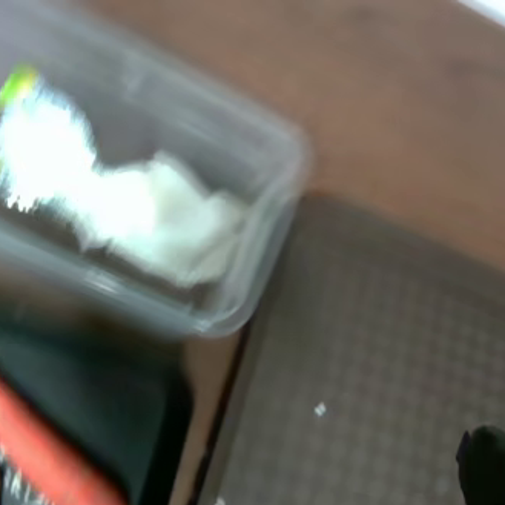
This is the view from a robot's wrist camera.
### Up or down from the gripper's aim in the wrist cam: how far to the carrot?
0.144 meters down

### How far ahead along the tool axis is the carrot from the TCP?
0.127 meters

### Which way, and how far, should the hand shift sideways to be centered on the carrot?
0.094 meters left

